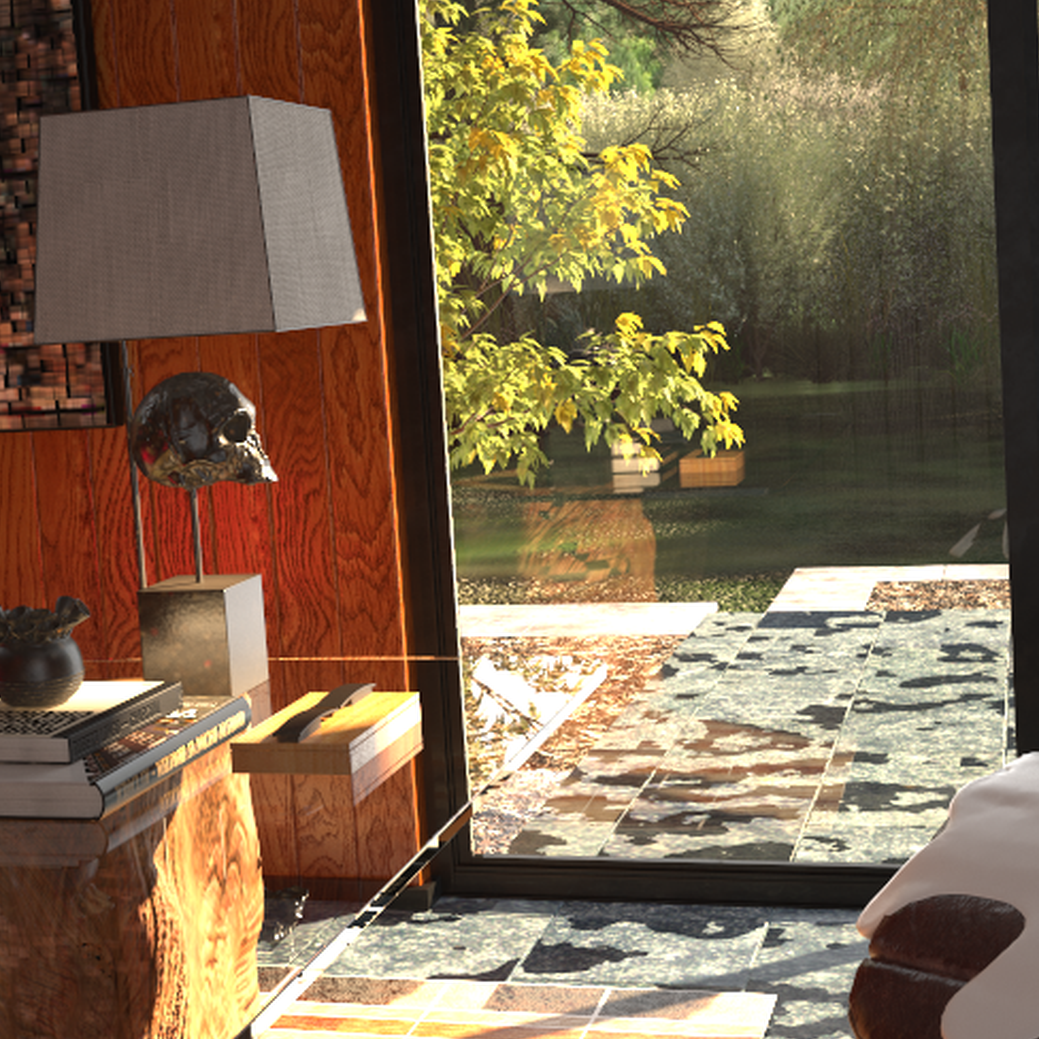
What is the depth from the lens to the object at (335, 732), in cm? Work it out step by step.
Edges: (239, 735), (416, 728)
Physical size parallel to the image plane ≈ 19.6 cm
Apparent size = √((416 − 239)² + (735 − 728)²) = 177 px
Focal length ≈ 1890 px
Distance from the camera = focal length × physical size ÷ apparent size = 1890 × 19.6 ÷ 177 = 209.3 cm
